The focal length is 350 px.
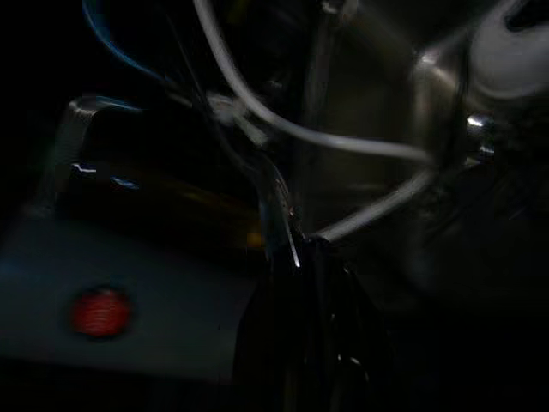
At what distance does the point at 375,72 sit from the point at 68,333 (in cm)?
53.9

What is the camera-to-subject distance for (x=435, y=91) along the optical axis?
0.58m

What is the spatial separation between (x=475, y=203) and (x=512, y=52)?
0.655ft

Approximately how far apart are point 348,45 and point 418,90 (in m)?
0.15

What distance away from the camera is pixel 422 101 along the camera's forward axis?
58.4 cm

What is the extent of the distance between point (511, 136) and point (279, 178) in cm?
44.9

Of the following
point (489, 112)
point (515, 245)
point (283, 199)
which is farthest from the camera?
point (489, 112)

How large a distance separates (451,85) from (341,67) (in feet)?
0.61

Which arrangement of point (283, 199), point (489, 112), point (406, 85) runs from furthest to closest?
1. point (406, 85)
2. point (489, 112)
3. point (283, 199)

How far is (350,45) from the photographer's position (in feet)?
1.79

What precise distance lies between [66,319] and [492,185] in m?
0.48

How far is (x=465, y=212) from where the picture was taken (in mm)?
464

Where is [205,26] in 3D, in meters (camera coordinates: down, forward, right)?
(-0.187, 0.365, -0.075)

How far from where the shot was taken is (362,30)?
54.7cm

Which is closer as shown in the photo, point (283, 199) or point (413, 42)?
point (283, 199)

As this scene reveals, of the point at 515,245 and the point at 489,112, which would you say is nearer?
the point at 515,245

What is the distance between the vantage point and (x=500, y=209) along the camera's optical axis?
0.43 metres

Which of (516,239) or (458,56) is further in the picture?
(458,56)

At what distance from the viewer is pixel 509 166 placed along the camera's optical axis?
434 millimetres

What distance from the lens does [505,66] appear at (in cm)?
45.3

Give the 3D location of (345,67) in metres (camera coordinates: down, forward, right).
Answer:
(-0.211, 0.538, 0.106)

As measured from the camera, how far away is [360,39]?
21.60 inches

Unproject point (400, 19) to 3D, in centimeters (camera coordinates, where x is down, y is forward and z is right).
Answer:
(-29.0, 54.6, 19.5)
